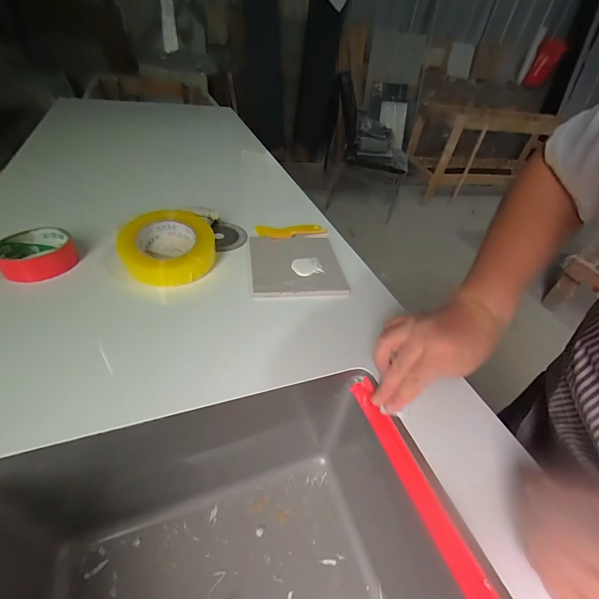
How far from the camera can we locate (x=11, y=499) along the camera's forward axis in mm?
288

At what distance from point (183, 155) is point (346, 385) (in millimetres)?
1286

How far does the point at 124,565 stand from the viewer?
1.223 feet

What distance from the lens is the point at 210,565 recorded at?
383 millimetres

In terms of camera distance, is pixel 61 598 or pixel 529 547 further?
pixel 61 598

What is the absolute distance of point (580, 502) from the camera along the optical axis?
235 millimetres

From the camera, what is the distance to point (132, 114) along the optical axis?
1.13 metres

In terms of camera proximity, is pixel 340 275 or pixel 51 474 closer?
pixel 51 474

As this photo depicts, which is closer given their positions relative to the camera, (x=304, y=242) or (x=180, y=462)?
(x=180, y=462)

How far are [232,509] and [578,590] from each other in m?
0.36

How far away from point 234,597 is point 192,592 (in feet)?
0.15

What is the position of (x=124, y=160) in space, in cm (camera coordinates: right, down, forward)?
(-71.1, -56.6, 129.7)

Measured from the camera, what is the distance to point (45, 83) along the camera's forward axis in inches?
52.84

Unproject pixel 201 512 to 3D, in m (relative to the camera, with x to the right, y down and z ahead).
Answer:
(-0.129, 0.281, 0.421)

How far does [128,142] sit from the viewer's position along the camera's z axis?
123.0 cm

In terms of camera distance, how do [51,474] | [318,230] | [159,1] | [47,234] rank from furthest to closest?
[159,1] > [318,230] > [47,234] > [51,474]

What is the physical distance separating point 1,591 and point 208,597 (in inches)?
8.15

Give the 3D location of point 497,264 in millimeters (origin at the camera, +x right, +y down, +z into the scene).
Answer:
(230, -41, 372)

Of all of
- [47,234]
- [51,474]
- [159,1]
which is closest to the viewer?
[51,474]

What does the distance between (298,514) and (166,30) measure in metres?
2.85

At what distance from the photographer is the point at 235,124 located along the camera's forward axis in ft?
3.85

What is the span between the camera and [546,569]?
0.23 metres

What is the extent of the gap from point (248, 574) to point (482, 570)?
0.875 feet
